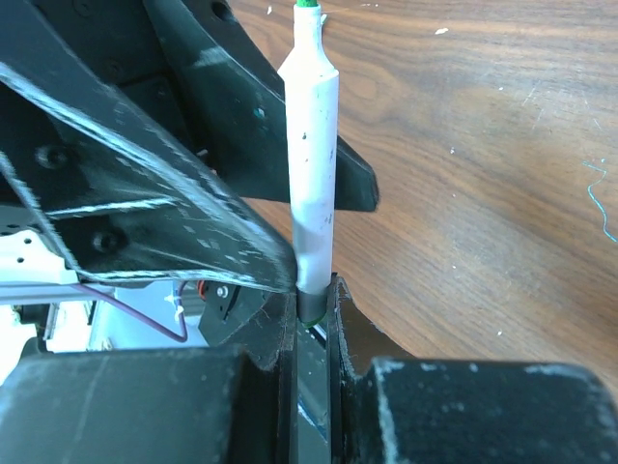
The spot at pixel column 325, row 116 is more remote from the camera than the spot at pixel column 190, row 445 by 5.8 centimeters.
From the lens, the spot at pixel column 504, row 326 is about 22.8 centimeters away.
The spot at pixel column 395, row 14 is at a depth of 29.6 centimeters.
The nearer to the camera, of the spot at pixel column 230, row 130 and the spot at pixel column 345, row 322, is the spot at pixel column 345, row 322.
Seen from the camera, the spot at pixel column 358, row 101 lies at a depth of 32.0 centimeters.
